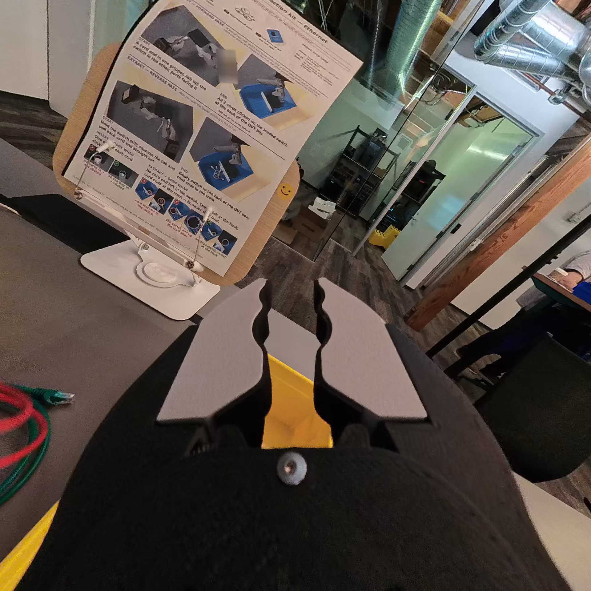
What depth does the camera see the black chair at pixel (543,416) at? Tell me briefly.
It's 90 cm away.
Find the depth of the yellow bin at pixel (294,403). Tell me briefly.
I'd say 40 cm.
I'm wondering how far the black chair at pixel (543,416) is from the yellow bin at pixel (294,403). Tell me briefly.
Roughly 107 cm in a straight line.
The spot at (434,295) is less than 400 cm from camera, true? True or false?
true
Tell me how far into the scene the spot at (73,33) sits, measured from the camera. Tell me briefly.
221 cm or so.
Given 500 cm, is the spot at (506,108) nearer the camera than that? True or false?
true
